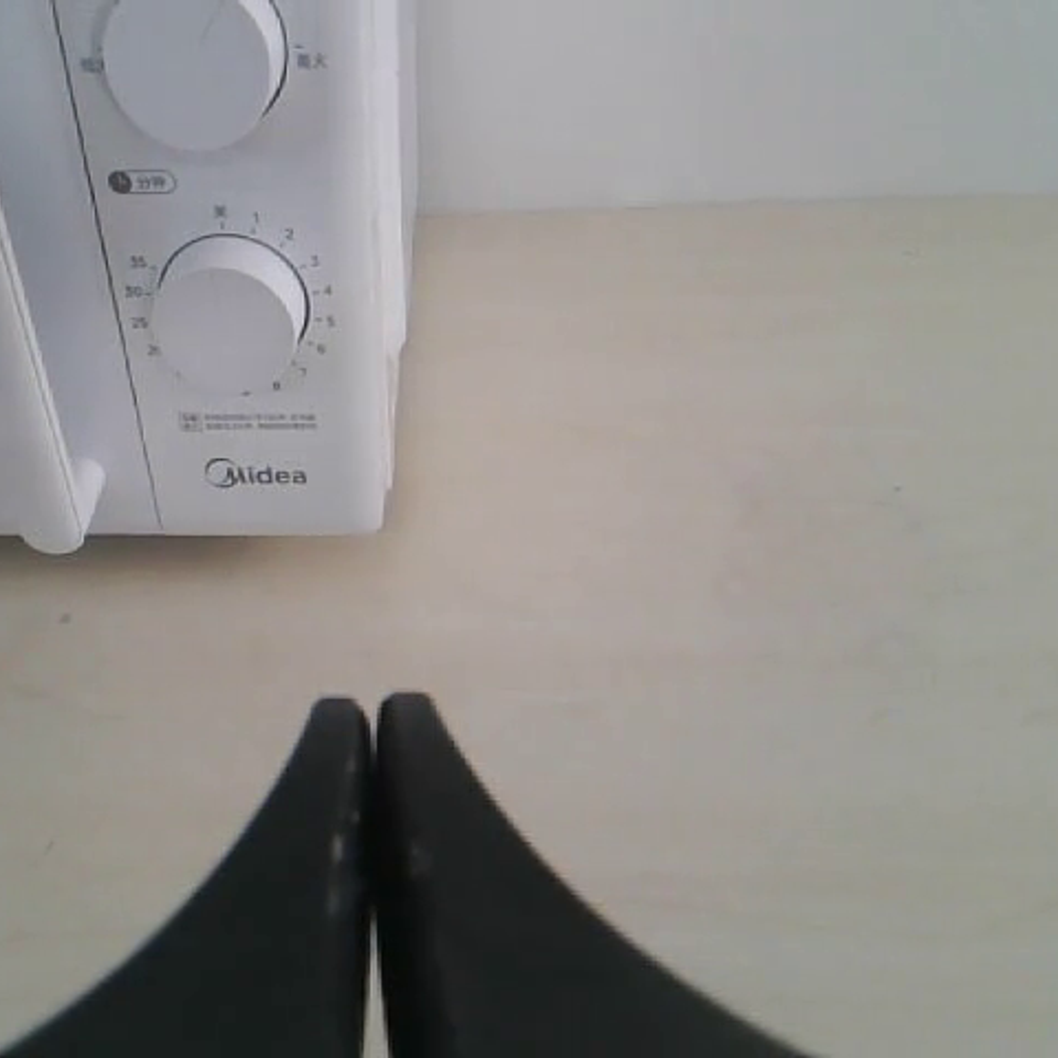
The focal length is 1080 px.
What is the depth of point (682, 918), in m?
0.286
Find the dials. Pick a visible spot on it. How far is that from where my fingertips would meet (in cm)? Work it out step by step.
Where the fingertips would meet: at (369, 772), depth ≈ 12.0 cm
Dials: at (225, 309), depth ≈ 31.8 cm
Ahead = object depth − fingertip depth = 31.8 − 12.0 = 19.8 cm
Right of the fingertips ≈ -4.3 cm
Down from the fingertips ≈ -8.3 cm
Total distance = √(ahead² + right² + down²) = √(19.8² + (-4.3)² + (-8.3)²) = 21.9 cm
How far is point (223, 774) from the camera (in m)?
0.331
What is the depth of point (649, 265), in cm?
60.1
